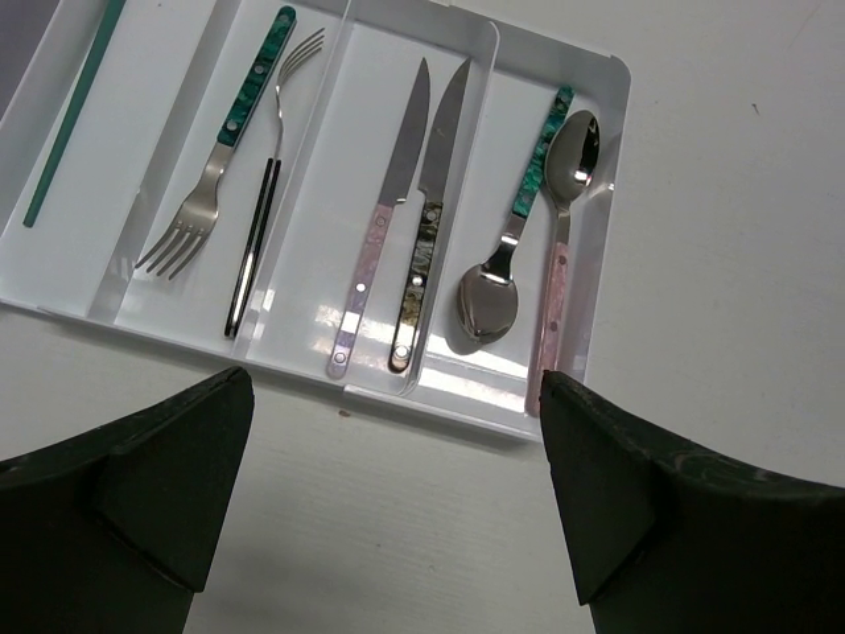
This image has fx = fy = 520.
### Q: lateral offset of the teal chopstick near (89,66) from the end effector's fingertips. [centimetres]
Close to 20.7 centimetres to the left.

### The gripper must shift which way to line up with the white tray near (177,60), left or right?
Left, as far as I can tell.

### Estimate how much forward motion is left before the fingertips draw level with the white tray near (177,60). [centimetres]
Roughly 27.3 centimetres ahead of the tips.

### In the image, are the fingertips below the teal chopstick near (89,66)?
Yes.

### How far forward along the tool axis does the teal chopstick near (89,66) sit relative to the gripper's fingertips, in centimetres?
Around 25.6 centimetres to go.

